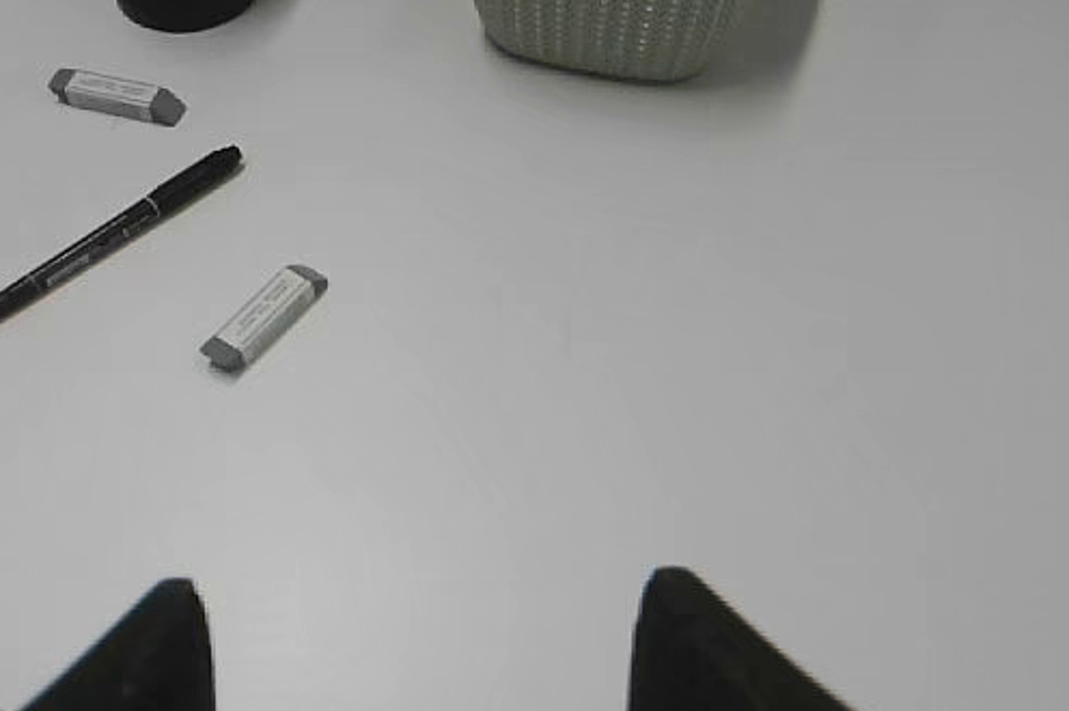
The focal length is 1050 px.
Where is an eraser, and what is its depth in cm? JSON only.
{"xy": [119, 98], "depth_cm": 50.6}
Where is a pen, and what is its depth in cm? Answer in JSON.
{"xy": [197, 179], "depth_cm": 47.9}
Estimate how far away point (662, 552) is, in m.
0.381
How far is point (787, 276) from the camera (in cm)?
44.8
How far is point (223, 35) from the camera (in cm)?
54.4
